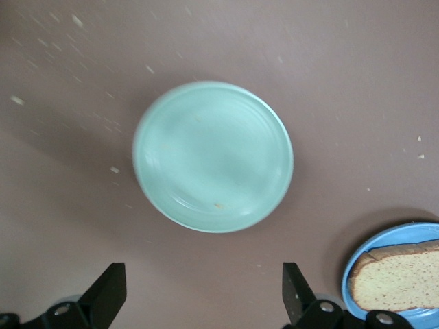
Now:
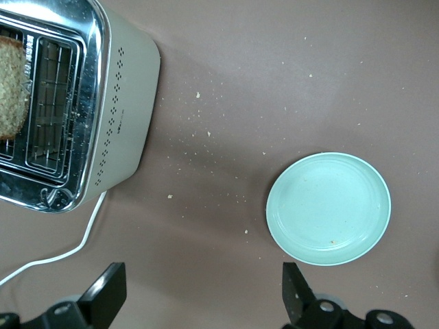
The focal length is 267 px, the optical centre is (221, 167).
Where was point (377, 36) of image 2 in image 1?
out of view
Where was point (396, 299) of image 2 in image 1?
[277, 281]
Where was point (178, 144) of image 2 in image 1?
[31, 27]
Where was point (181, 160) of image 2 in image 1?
[36, 51]
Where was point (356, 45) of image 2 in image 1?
out of view
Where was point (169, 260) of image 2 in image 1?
[16, 187]
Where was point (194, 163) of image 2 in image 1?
[54, 61]
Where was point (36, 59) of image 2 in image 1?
out of view
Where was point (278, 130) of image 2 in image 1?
[174, 41]
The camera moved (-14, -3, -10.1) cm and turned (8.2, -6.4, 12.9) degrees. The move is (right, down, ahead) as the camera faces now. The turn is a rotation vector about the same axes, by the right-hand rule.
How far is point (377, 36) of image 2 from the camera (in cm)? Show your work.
Match in image 1: out of view, so can't triangulate
Depth by eye ≈ 39.0 cm
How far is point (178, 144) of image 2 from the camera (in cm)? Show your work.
Match in image 1: (31, 27)
Lens distortion: small
Corrected for the turn = (31, 27) rotated by (-8.2, 6.4, -12.9) degrees = (62, 117)
Shift in x = 62 − 178 = -116 px
Pixels from centre = 62 − 221 = -159 px
Depth = (focal length × move right − pixels from centre × move ahead) ÷ shift = (267 × (-14) − (-159) × (-10.1)) ÷ (-116) = (-3738 − 1605.9) ÷ (-116) = -5343.9 ÷ (-116) = 46.1 cm
